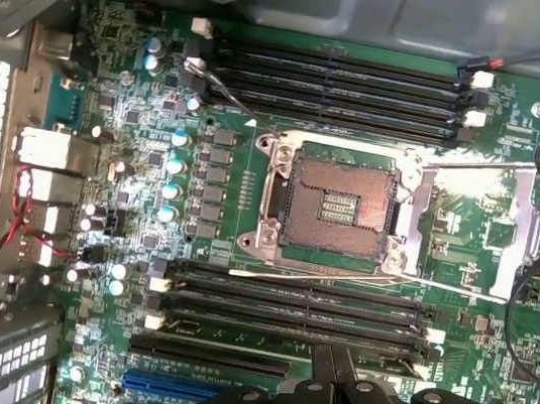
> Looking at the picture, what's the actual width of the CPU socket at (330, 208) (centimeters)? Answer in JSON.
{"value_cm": 5.7}
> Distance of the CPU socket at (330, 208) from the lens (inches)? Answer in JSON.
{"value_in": 8.7}
